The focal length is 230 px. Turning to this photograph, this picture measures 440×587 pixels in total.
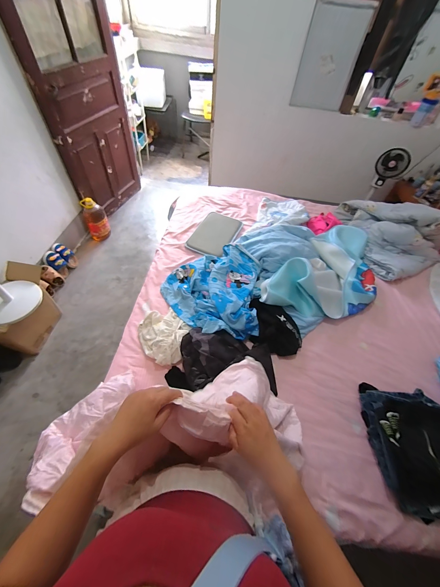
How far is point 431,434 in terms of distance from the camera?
2.329ft

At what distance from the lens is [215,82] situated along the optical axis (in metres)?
1.853

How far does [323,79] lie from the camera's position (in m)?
1.773

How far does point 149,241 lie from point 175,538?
2144mm

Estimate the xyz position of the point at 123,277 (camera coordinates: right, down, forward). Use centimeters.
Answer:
(-79.3, -13.1, 190.9)

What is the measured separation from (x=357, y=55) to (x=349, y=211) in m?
1.151

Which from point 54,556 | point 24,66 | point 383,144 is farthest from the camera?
point 383,144

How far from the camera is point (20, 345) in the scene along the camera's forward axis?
1327mm

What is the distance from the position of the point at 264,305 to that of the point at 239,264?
235 millimetres

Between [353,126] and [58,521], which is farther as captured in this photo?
[353,126]

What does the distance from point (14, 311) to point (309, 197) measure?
262.7 cm

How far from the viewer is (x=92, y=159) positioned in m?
1.871

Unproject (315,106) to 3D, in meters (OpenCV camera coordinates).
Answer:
(0.781, -1.541, 1.914)

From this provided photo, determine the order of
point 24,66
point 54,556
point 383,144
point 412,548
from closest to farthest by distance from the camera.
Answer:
1. point 54,556
2. point 412,548
3. point 24,66
4. point 383,144

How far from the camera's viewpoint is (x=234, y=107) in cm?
198.3

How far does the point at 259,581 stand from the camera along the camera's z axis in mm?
223

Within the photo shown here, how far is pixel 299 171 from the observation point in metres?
2.339

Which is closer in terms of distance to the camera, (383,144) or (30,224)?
(30,224)

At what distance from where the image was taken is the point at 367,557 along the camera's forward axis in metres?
1.115

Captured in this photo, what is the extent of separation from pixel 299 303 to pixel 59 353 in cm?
146.9

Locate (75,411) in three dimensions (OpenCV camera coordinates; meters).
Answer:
(-0.470, 0.384, 0.757)

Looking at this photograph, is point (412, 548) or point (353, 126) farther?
point (353, 126)

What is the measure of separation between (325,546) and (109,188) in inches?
102.75
